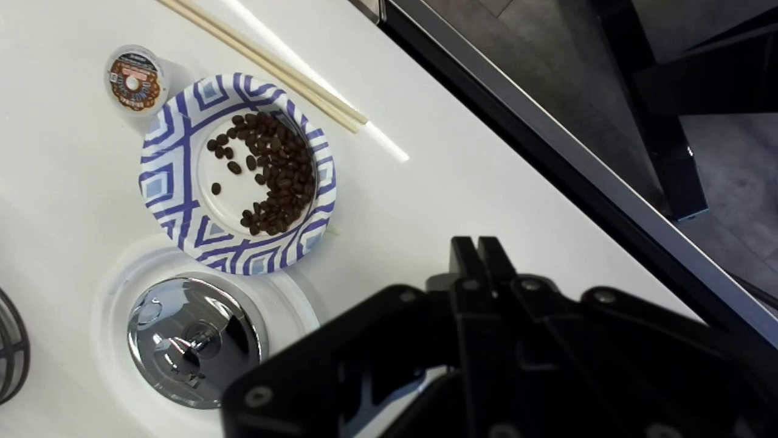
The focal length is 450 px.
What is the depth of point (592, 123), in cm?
107.5
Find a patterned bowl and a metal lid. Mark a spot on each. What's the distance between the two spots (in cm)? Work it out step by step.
Patterned bowl: pixel (196, 215), depth ≈ 36.4 cm
Metal lid: pixel (196, 338), depth ≈ 39.7 cm
Difference in the image plane ≈ 11.0 cm
Depth difference = 39.7 - 36.4 = 3.3 cm
Straight-line distance = √(difference in the image plane² + depth difference²) = √(11.0² + 3.3²) = 11.5 cm
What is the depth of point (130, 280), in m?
0.39
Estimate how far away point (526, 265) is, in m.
0.35
